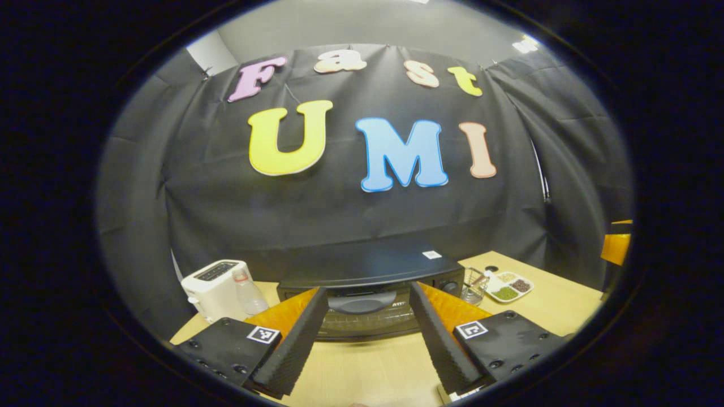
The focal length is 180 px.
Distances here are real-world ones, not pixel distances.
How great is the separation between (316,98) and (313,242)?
0.688 meters

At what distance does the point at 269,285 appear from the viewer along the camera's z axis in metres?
0.594

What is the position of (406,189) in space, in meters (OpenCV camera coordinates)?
(0.169, -0.078, 0.672)

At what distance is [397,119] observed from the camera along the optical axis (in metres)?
0.672

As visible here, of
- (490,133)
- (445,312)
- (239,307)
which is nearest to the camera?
(445,312)

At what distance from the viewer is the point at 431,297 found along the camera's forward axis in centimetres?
11.2

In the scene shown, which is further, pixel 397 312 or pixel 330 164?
pixel 330 164

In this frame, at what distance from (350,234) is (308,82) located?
81.0 cm

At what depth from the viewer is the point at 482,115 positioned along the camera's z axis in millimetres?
722

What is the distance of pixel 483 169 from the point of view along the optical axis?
2.324 feet

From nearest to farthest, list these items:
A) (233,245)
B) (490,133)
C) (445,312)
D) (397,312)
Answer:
1. (445,312)
2. (397,312)
3. (233,245)
4. (490,133)

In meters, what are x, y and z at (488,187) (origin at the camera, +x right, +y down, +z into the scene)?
(0.609, -0.108, 0.711)

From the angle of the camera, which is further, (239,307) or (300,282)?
(239,307)

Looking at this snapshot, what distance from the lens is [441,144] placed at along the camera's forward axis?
2.254 ft

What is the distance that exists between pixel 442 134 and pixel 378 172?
1.222 feet

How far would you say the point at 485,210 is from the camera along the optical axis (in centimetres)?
71.1

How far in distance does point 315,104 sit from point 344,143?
0.809 feet

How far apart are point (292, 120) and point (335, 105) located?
7.54 inches

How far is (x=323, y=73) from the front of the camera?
0.637 meters

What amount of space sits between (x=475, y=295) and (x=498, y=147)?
85.4 centimetres

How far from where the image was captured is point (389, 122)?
66.7 cm

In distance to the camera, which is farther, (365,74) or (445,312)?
(365,74)

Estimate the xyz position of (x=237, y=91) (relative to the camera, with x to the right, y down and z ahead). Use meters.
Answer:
(-0.666, -0.702, 0.595)
